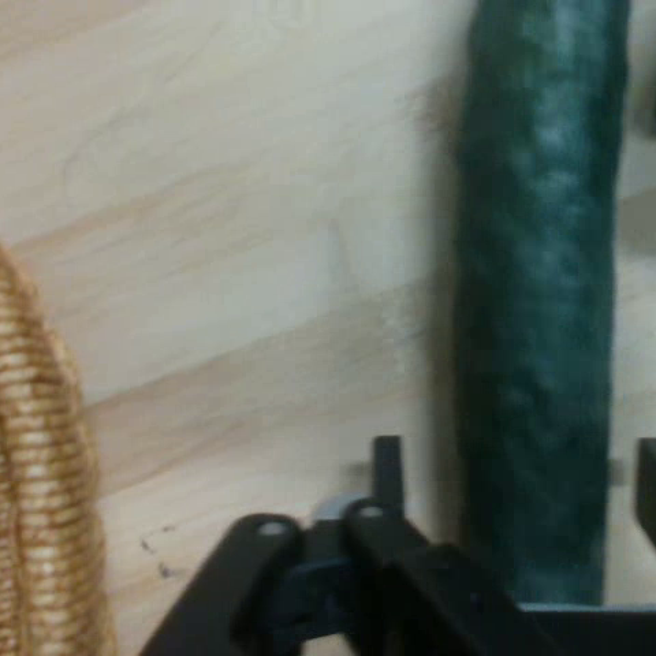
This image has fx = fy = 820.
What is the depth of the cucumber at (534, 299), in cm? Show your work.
True span ≈ 3.6 cm
Edges: (455, 296), (613, 302)
Span in the image = √((613 - 455)² + (302 - 296)²) = 158 px
Depth = focal length · true span / span in the image = 820 · 3.6 / 158 = 18.7 cm
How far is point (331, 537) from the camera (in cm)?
13.5
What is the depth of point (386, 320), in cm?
22.1
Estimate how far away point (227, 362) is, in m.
0.22
